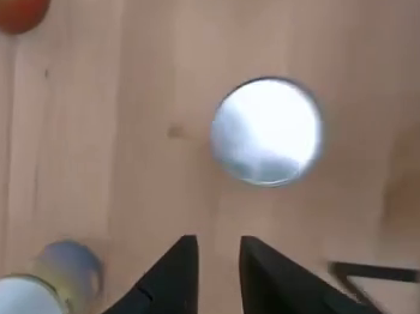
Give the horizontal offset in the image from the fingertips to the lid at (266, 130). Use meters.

0.041 metres right.

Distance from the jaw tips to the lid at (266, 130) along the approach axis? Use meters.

0.134 metres.

